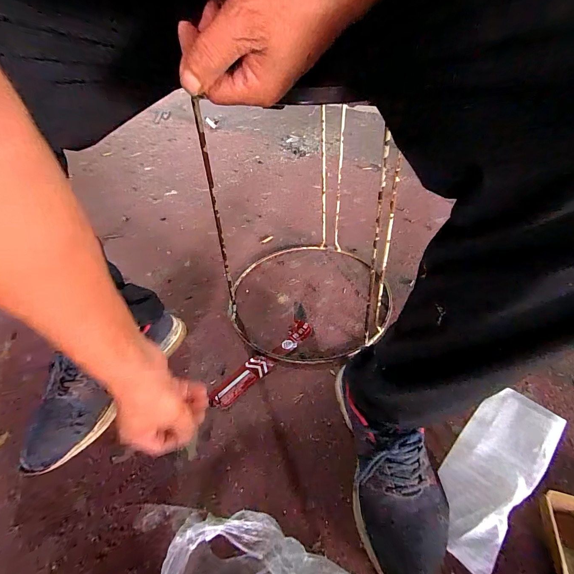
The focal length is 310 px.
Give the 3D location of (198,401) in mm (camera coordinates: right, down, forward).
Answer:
(-113, 151, 424)

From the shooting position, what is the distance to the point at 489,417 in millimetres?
382

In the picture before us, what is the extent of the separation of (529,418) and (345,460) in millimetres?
249

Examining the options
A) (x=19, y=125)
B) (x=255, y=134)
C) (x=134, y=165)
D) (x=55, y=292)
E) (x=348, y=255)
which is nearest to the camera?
(x=19, y=125)

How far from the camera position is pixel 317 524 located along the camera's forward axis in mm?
400

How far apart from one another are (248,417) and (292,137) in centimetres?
133.5

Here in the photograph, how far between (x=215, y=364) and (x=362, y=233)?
76.8 centimetres

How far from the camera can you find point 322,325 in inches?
25.12

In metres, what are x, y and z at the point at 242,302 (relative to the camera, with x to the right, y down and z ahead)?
(-0.094, 0.034, 0.696)

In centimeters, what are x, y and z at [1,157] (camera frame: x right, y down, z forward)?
(-17.4, -8.0, 20.5)

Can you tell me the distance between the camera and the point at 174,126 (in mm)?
1505

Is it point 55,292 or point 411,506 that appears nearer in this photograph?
point 55,292

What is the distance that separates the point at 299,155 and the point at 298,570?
131.1cm

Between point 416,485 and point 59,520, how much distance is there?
0.458 metres

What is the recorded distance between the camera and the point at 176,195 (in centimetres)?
111.5

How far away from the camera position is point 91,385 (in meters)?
0.490

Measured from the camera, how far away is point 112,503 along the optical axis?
1.444ft

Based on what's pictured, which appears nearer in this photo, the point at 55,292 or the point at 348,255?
the point at 55,292

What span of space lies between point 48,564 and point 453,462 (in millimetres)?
513

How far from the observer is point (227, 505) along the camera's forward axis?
16.60 inches

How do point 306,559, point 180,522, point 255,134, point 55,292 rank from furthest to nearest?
point 255,134 → point 180,522 → point 306,559 → point 55,292

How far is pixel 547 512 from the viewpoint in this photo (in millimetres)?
352

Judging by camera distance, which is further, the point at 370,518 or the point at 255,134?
the point at 255,134
